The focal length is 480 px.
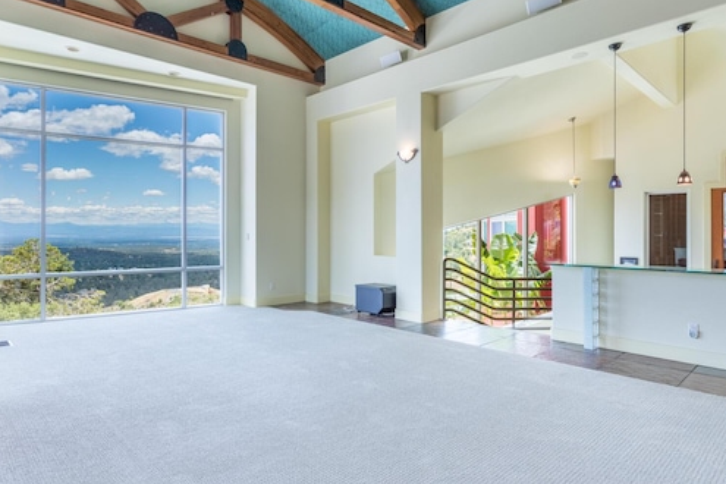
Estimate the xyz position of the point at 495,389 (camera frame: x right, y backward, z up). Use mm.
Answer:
(1096, -4040, -1229)

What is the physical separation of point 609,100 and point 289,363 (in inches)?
337

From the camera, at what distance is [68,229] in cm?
697

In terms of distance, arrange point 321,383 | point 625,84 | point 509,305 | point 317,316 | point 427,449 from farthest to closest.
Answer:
point 509,305
point 625,84
point 317,316
point 321,383
point 427,449

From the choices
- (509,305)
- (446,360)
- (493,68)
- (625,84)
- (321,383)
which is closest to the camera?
(321,383)

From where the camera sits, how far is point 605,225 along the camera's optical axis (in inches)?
466

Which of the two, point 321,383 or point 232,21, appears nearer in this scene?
point 321,383

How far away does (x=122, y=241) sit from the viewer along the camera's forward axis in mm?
7425

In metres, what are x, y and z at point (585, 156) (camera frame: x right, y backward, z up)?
(5.12, -11.21, 1.98)

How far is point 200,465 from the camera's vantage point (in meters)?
2.68

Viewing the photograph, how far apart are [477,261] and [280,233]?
546 cm

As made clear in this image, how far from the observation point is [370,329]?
21.0ft

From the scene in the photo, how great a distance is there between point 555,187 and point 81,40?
9607mm

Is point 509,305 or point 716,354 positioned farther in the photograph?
point 509,305

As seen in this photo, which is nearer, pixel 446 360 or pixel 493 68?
pixel 446 360

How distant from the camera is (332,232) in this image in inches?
350

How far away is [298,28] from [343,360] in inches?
237

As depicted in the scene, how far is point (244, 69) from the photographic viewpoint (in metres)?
7.96

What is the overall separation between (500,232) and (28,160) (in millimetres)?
11144

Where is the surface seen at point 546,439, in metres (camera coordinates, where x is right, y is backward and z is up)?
(1.15, -3.07, -1.25)

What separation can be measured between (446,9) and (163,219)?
17.8 feet

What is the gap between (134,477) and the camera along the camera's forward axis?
100 inches

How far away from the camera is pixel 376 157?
8.17 metres
